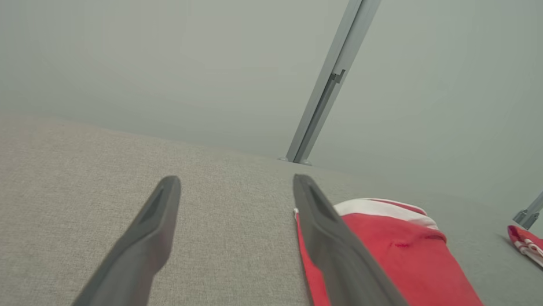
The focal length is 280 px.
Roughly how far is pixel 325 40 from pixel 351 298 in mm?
677

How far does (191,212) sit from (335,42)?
0.561 metres

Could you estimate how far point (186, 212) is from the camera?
265 mm

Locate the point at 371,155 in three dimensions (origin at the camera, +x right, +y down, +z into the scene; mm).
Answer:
(289, 6, 865)

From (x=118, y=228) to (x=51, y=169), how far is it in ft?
0.359

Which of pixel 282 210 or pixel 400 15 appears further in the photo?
pixel 400 15

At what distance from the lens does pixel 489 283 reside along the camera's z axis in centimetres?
33.7

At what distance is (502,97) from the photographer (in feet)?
2.821

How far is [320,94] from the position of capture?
2.408ft

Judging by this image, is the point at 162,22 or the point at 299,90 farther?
the point at 299,90

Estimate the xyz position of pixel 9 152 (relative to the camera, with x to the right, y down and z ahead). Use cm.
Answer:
(-27.3, -0.2, 26.4)

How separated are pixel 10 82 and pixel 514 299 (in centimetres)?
90.1

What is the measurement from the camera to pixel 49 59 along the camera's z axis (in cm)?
53.6

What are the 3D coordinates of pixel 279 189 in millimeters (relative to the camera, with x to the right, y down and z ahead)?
(10, 46, 368)

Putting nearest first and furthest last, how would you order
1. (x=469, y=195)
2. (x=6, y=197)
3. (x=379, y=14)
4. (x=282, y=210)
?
(x=6, y=197) < (x=282, y=210) < (x=379, y=14) < (x=469, y=195)

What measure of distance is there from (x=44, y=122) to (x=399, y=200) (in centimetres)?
52.7

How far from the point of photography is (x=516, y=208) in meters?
1.128

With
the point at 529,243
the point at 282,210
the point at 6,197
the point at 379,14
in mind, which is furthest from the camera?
the point at 379,14

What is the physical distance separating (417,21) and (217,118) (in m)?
0.520

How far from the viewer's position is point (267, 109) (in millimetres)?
712

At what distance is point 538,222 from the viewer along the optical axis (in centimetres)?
116.5

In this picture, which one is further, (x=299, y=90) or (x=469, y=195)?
(x=469, y=195)

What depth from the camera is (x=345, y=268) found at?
0.224 feet
